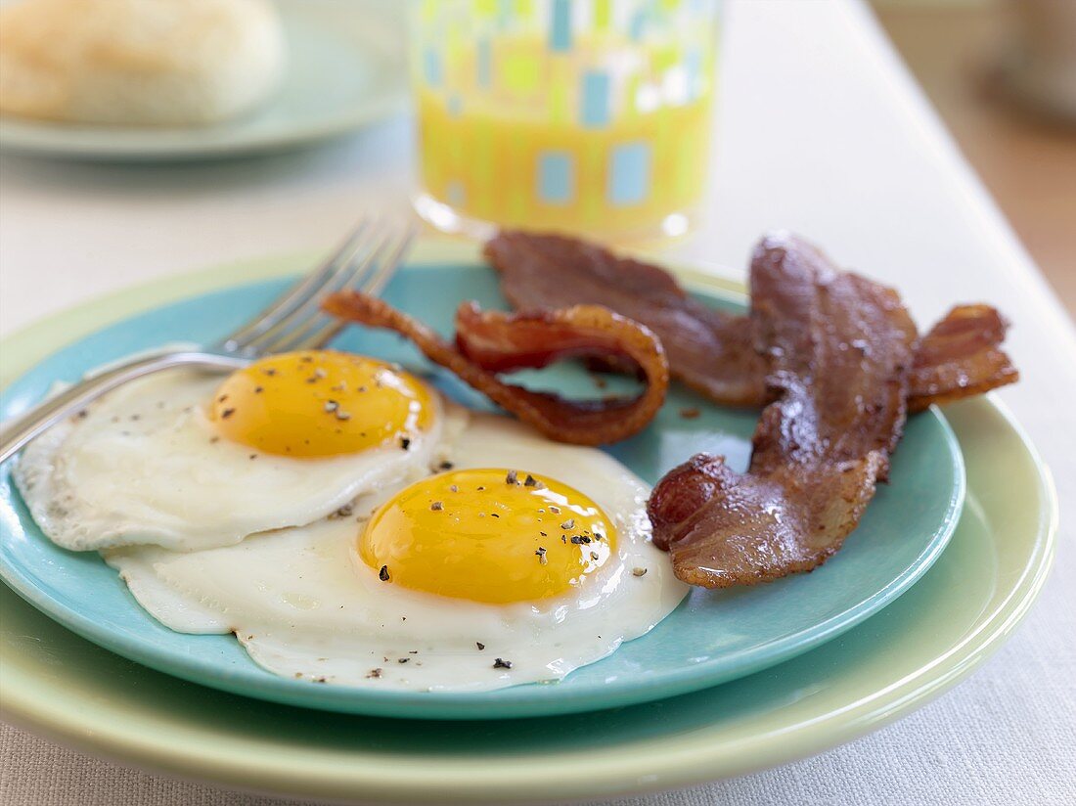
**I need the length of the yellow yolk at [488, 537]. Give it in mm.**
43mm

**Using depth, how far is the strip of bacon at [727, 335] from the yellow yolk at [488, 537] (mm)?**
108mm

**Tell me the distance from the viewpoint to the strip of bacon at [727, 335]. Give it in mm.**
417mm

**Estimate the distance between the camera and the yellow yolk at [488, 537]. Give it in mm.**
328mm

